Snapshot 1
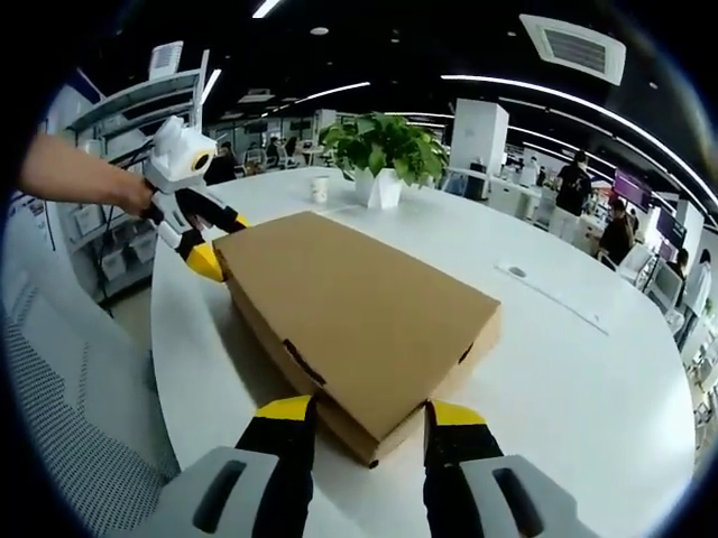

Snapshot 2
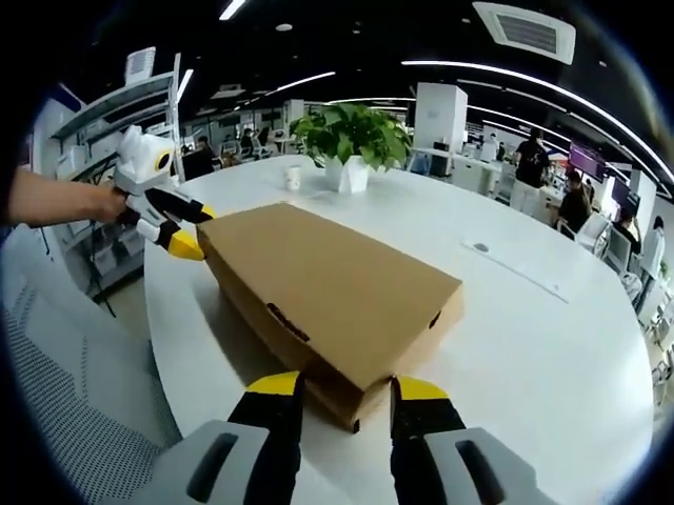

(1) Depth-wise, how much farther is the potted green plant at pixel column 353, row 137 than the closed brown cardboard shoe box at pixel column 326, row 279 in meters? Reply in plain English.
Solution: It's 0.399 m farther away.
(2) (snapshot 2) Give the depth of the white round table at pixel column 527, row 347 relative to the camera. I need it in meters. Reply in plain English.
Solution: The camera is 0.220 m from the white round table at pixel column 527, row 347.
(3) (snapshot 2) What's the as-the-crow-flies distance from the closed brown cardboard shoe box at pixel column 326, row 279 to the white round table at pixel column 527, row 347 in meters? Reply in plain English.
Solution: Straight line: 0.291 m.
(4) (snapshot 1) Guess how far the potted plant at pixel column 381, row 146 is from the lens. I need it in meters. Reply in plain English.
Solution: It's roughly 0.550 m from the lens.
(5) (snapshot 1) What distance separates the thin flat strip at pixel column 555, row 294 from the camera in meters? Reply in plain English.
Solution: 0.371 m or so.
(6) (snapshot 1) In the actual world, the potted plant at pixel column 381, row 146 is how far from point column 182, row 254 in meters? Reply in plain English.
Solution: My estimate is 0.554 m.
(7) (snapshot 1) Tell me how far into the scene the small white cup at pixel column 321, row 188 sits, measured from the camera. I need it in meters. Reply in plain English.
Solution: Close to 0.700 m.
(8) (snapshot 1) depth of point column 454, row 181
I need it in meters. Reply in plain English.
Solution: Approximately 3.659 m.
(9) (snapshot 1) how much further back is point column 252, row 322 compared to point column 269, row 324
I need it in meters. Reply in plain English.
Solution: Point column 252, row 322 is farther by 0.030 m.
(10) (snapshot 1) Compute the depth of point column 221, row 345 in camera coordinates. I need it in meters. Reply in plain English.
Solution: Its depth is about 0.229 m.
